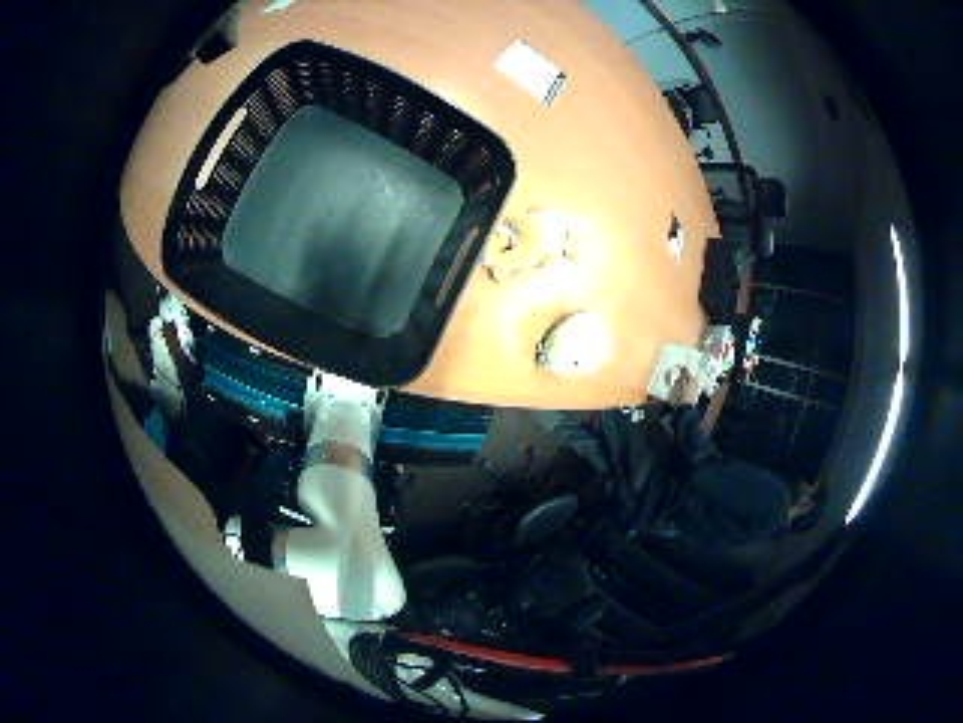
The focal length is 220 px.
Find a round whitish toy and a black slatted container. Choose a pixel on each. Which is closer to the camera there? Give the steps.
Round whitish toy: pixel (573, 341), depth ≈ 39.8 cm
Black slatted container: pixel (347, 188), depth ≈ 24.8 cm
Comparison: 24.8 < 39.8
Closer to the camera: black slatted container
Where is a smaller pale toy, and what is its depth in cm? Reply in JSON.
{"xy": [546, 242], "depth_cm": 33.0}
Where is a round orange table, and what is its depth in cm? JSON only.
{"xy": [603, 182], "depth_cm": 50.1}
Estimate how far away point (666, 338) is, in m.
0.827
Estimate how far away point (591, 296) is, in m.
0.528
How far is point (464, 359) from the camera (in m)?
0.387
